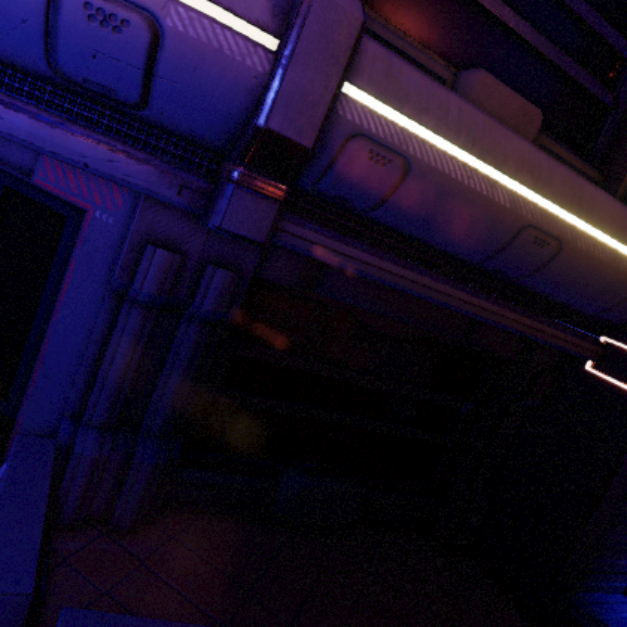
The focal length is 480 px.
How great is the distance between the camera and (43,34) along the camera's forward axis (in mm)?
2748

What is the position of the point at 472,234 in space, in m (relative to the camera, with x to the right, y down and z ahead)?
(1.40, -0.71, 4.20)

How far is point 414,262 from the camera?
4.47m

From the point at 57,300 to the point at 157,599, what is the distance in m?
2.64

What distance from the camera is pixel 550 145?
17.4 feet

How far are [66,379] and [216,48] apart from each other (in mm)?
3032

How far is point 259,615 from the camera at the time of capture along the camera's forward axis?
424 cm

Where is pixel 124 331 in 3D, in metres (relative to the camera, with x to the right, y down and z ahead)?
(-1.60, 0.13, 3.99)

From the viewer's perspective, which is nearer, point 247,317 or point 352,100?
point 352,100

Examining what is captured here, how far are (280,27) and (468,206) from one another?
2036 millimetres

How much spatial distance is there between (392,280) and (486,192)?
1073 millimetres

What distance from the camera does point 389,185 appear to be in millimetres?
3674

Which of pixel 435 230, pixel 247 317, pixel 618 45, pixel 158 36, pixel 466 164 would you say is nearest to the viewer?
pixel 158 36

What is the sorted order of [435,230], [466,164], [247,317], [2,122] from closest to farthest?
[2,122], [466,164], [435,230], [247,317]

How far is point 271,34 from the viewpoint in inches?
115

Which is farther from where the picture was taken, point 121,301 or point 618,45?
point 618,45

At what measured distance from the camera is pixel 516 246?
4.38 metres

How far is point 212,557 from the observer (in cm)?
463

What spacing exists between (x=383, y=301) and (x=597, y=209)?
7.40 feet

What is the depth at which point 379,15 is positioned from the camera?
13.9 ft

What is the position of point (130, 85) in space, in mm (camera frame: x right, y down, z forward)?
(-1162, -1452, 2918)

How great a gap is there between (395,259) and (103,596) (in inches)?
142

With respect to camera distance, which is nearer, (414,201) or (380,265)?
(414,201)
